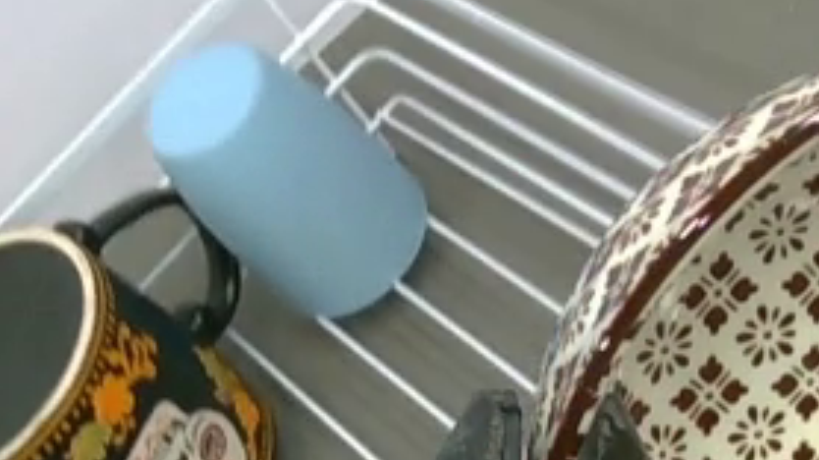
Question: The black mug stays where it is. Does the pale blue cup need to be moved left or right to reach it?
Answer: left

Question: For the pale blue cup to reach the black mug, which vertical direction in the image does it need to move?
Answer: down

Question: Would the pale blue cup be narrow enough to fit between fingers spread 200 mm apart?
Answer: yes

